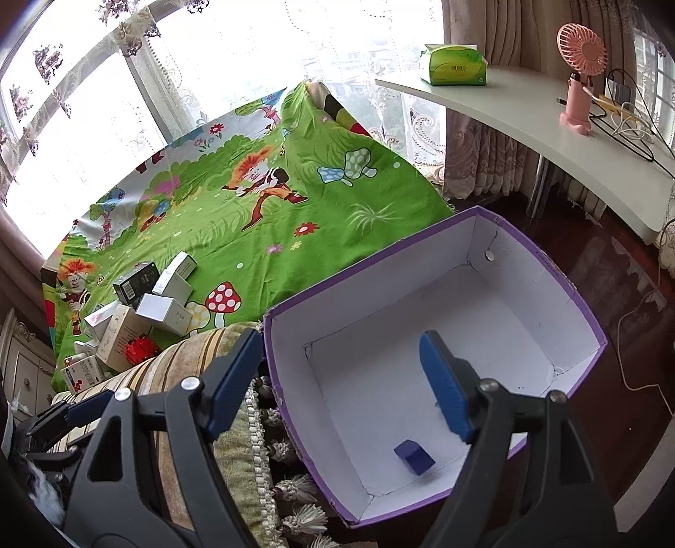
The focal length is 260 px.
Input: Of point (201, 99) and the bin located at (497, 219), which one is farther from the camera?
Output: point (201, 99)
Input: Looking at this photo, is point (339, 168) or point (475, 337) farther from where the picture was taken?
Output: point (339, 168)
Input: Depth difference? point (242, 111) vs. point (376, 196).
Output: 9.7 inches
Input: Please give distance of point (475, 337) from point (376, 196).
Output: 9.4 inches
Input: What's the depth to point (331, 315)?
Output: 12.8 inches
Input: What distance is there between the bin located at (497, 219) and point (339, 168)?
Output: 10.1 inches
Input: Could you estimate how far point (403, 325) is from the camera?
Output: 13.5 inches
